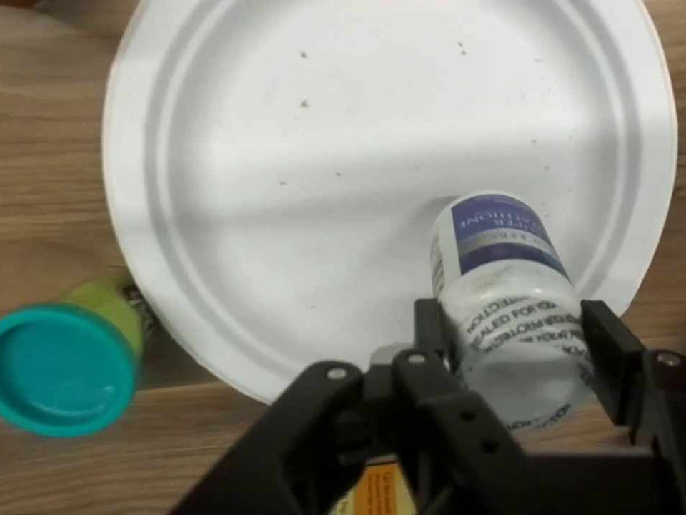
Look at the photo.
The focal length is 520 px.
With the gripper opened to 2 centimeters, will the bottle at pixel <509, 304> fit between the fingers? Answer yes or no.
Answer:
No.
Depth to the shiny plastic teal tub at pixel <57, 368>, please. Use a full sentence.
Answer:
The shiny plastic teal tub at pixel <57, 368> is at a depth of 18.3 centimeters.
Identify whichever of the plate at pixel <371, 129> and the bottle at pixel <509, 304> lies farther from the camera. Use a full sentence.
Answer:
Of the plate at pixel <371, 129> and the bottle at pixel <509, 304>, the one with the larger depth is the plate.
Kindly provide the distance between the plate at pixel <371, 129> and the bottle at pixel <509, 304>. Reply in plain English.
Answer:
Straight-line distance, the plate at pixel <371, 129> to the bottle at pixel <509, 304>: 10.4 centimeters.
